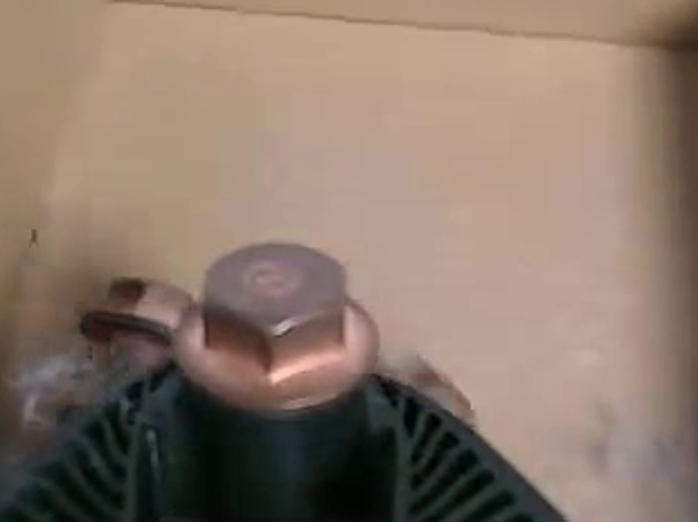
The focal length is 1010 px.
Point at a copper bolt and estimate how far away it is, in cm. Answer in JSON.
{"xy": [275, 338], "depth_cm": 9.5}
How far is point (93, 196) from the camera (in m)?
0.197
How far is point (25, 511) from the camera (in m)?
0.093
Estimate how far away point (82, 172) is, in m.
0.200
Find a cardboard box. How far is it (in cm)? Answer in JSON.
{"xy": [627, 115], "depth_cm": 21.0}
